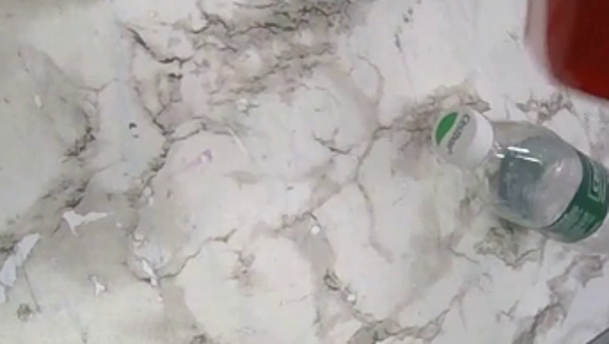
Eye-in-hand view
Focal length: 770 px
Of the point at (293, 4) and the point at (434, 116), the more distant from the viewpoint is the point at (434, 116).
Between the point at (96, 132) and the point at (462, 279), the one that lies farther from the camera is the point at (462, 279).
The range from the camera to the point at (499, 247) is 53.3 centimetres.
